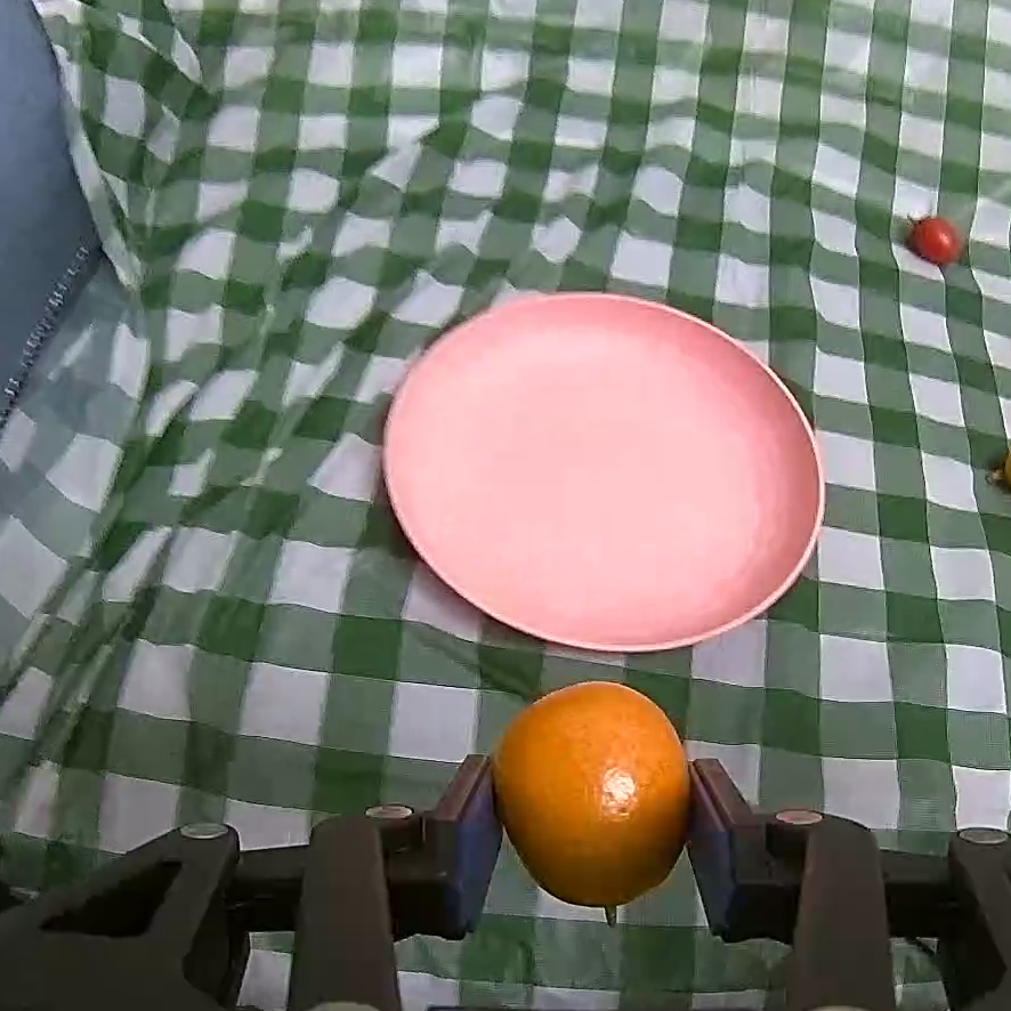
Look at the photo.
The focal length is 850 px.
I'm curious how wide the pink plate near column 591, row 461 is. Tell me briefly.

About 19.8 cm across.

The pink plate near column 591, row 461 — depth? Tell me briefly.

Close to 39.5 cm.

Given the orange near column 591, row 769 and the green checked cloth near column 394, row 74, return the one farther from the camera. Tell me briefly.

The green checked cloth is further away.

